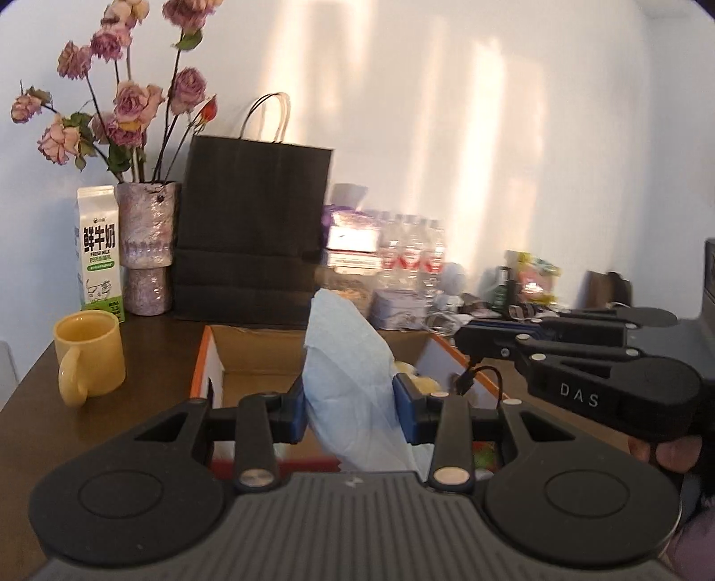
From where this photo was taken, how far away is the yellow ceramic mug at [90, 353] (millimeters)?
285 millimeters
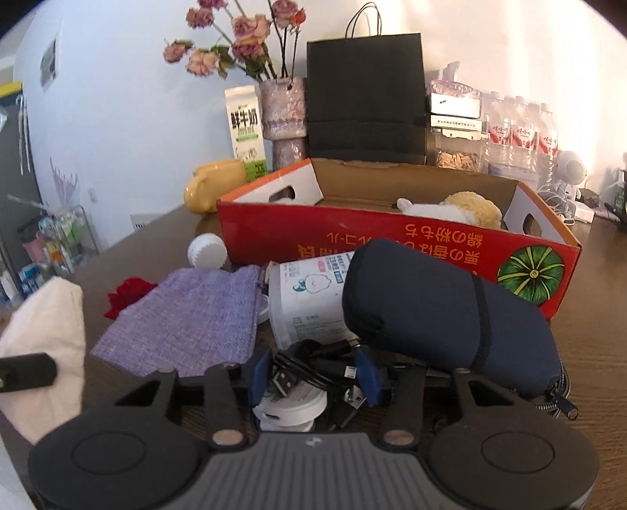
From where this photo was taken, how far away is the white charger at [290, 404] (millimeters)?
135 millimeters
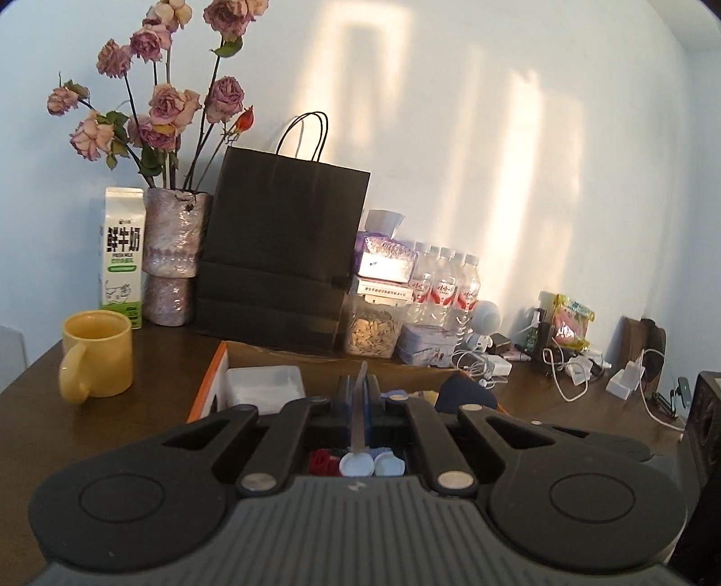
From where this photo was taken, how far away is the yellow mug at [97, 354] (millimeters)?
283 millimeters
